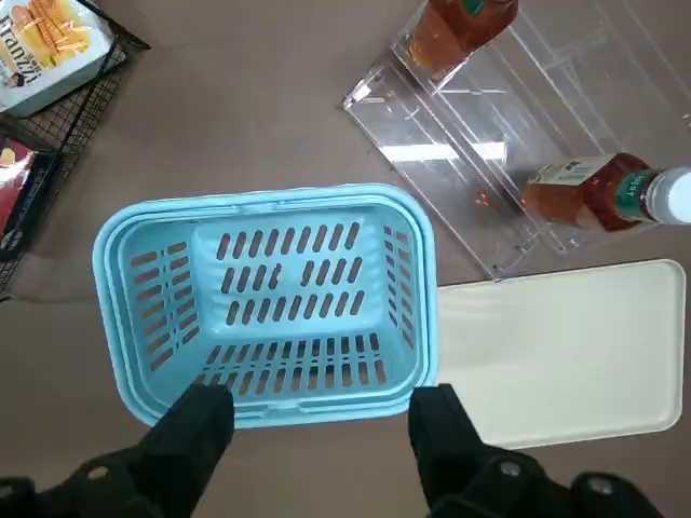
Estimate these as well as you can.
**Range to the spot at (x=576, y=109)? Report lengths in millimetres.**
541 mm

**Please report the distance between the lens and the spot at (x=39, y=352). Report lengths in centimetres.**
59.2 cm

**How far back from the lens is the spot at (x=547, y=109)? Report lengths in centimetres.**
54.0 cm

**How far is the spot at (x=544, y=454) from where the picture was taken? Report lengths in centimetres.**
63.4 cm

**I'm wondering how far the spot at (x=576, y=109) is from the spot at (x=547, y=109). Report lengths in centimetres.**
3.7 cm

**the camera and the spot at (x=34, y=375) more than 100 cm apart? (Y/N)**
N

